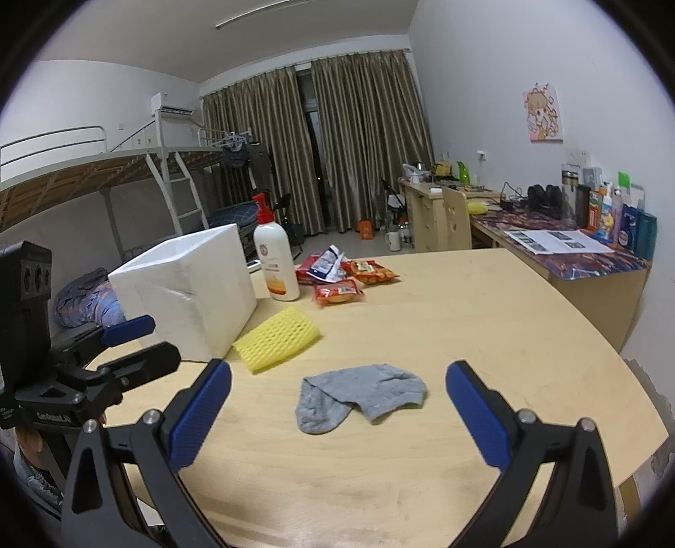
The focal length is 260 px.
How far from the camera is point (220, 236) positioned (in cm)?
35.8

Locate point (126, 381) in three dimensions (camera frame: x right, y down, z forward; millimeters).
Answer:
(-107, 47, 91)

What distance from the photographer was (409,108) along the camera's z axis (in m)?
2.823

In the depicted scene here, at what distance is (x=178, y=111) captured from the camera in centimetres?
244.4

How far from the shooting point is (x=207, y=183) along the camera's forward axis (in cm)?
346.6

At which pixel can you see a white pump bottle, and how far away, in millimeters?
[276,261], 434 millimeters

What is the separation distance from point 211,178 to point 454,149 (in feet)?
11.539

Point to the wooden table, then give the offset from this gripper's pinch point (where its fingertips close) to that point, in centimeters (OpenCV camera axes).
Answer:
(485, 320), offset (20.9, 1.1, 19.5)

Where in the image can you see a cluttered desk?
[571, 265]

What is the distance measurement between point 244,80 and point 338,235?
292.8cm

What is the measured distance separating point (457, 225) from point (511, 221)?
230 mm

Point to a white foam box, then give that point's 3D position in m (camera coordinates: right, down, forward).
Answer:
[190, 286], at (-0.181, 0.000, 0.281)

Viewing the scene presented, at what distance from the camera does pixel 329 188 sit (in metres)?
3.594

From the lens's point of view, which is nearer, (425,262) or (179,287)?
(179,287)

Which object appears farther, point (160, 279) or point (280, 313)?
point (280, 313)

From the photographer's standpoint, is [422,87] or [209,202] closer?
[422,87]

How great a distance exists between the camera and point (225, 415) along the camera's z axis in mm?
241

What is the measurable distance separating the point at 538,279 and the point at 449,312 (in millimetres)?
233

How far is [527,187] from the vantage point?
3.645 feet

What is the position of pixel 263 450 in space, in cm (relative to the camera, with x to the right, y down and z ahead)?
(-7.0, 15.3, 20.0)

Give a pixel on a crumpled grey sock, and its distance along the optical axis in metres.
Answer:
[358,396], 0.234 metres

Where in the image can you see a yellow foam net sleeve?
(278, 339)

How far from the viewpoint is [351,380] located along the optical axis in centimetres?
26.0
